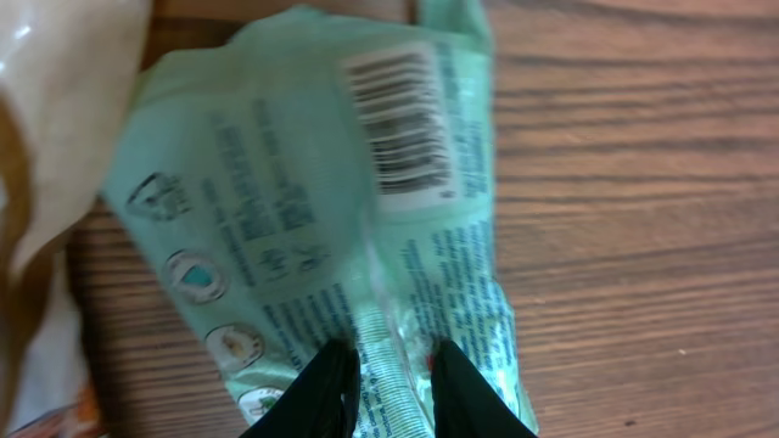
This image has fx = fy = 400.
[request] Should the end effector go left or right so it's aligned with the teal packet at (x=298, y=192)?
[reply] Left
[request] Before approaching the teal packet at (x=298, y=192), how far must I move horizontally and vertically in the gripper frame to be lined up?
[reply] 2.0 cm left and 3.8 cm up
